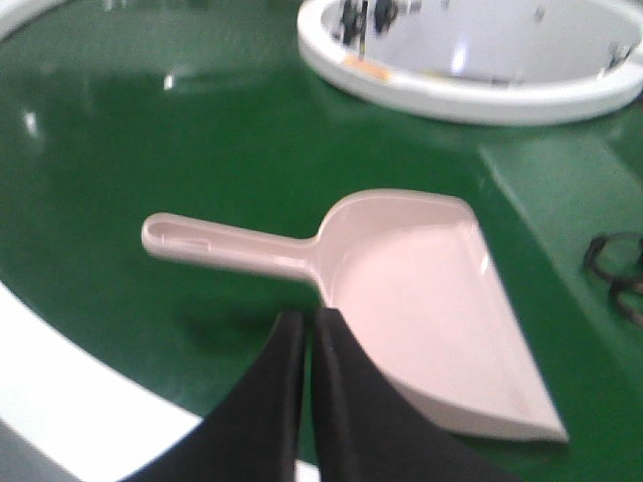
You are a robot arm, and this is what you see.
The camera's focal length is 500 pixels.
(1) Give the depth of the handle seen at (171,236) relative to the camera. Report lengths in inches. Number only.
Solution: 13.7
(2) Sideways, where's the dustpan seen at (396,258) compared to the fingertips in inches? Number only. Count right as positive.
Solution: +3.3
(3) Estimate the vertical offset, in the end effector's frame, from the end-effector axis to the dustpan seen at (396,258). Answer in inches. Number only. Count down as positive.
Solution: +5.0
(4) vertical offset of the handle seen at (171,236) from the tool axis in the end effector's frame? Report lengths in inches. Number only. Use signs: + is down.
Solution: +2.6
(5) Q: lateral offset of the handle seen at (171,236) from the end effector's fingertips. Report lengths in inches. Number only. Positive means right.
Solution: -3.6
